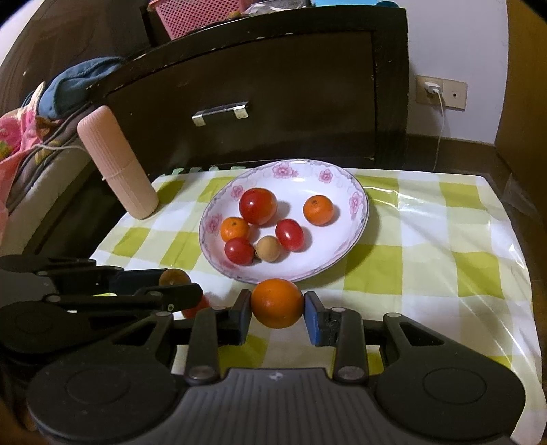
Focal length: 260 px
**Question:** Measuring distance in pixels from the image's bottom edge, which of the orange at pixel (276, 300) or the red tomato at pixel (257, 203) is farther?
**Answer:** the red tomato

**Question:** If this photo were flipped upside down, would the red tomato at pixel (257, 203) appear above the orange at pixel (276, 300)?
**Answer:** no

